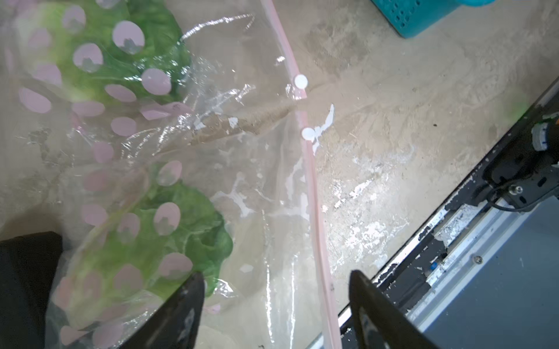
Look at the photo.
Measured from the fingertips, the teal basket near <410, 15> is 32.4 centimeters away.
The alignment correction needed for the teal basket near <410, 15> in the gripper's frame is 16.6 centimeters to the right and 14.2 centimeters up.
